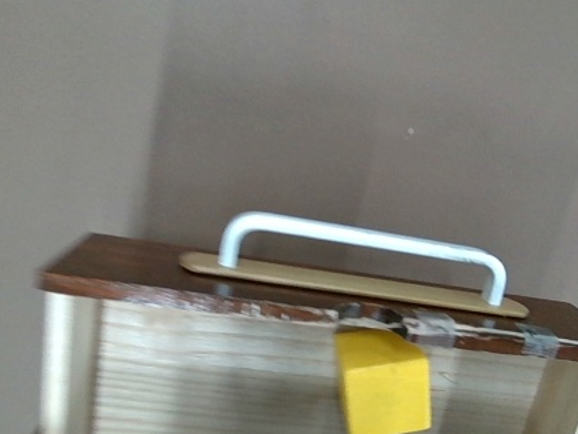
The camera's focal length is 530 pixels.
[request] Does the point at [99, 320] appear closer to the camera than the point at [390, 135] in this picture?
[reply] yes
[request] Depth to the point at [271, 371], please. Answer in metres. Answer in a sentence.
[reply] From where the picture was taken, the point at [271, 371] is about 0.343 m away.
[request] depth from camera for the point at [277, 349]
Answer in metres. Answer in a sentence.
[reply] Looking through the camera, the point at [277, 349] is about 0.339 m away.
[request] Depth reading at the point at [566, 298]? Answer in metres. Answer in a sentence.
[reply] The distance between the camera and the point at [566, 298] comes out to 0.478 m.
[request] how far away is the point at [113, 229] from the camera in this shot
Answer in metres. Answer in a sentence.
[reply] The point at [113, 229] lies at roughly 0.441 m from the camera.
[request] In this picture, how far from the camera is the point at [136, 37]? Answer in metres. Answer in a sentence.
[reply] The point at [136, 37] lies at roughly 0.405 m from the camera.
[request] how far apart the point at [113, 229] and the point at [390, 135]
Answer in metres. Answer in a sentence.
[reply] Measured point to point, the point at [113, 229] and the point at [390, 135] are 0.233 m apart.
